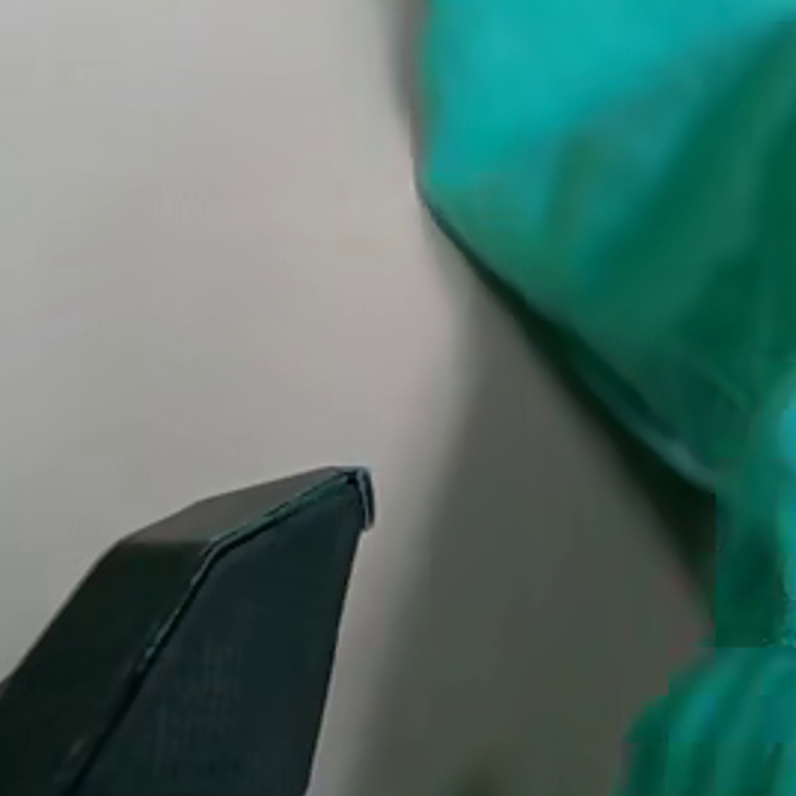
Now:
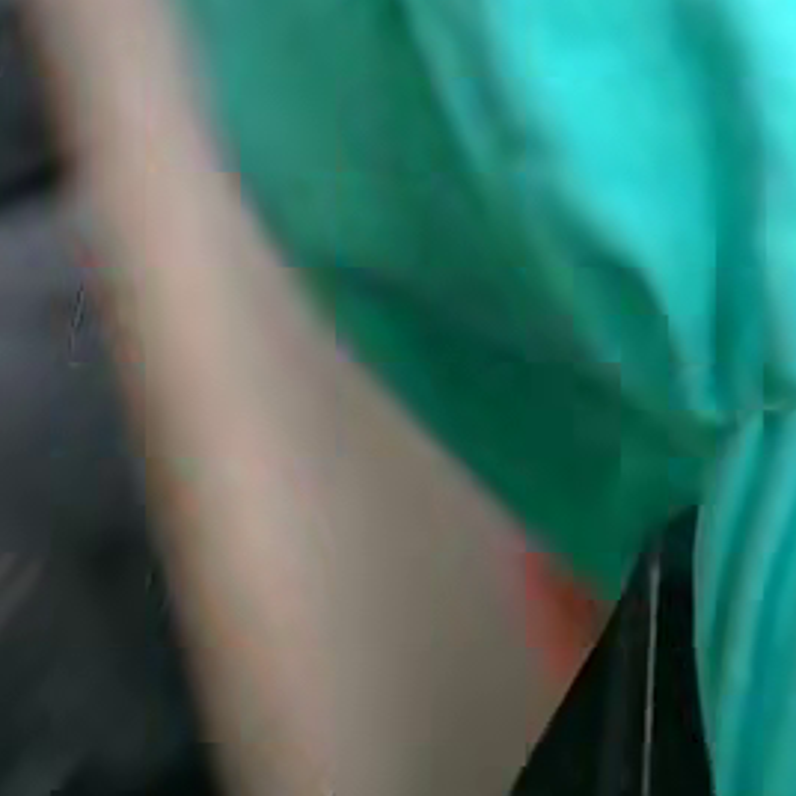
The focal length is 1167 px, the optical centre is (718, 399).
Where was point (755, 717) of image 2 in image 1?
moved
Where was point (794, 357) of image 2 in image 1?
moved
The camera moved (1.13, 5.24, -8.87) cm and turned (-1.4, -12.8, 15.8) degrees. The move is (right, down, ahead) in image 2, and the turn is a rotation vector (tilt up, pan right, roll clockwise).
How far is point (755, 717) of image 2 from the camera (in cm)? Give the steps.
Same point in image 1: it moved, so can't triangulate
Depth by eye ≈ 6.4 cm
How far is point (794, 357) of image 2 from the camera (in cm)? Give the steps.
Same point in image 1: it moved, so can't triangulate
Depth by eye ≈ 7.9 cm
